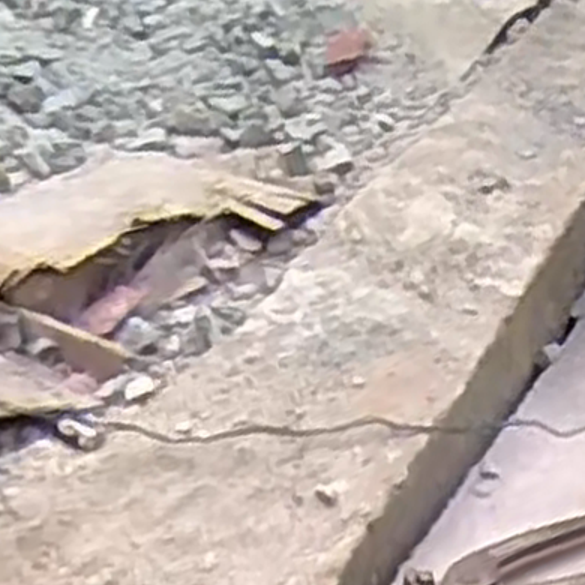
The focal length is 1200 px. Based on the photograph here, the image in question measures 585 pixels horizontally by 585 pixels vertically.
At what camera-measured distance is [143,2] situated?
1.03 metres

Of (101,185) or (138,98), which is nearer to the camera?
(101,185)

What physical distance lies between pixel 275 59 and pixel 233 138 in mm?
109

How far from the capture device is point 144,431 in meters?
0.63

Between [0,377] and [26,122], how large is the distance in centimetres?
28.5

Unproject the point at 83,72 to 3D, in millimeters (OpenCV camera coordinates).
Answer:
(-164, -173, 949)

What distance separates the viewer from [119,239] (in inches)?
29.09

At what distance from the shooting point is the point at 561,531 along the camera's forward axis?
24.88 inches

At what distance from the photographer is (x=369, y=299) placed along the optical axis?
707 millimetres

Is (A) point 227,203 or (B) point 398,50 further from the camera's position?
(B) point 398,50

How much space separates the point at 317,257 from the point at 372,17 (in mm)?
333

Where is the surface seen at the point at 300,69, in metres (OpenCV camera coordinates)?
(0.006, -0.177, 0.949)

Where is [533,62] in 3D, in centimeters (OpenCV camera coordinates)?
(18.7, -17.9, 91.3)

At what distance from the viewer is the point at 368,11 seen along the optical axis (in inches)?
39.34

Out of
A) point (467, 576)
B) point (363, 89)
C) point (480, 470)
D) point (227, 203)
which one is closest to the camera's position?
point (467, 576)

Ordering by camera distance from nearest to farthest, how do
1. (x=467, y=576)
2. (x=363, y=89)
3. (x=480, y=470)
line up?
(x=467, y=576) → (x=480, y=470) → (x=363, y=89)

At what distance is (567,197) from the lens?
78.4cm

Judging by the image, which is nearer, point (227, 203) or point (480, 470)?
point (480, 470)

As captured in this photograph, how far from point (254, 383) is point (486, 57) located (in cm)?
40.0

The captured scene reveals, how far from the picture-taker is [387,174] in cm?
79.4

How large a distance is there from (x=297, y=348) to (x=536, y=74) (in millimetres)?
346

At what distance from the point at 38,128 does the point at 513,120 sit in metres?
0.34

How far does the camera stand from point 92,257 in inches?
28.39
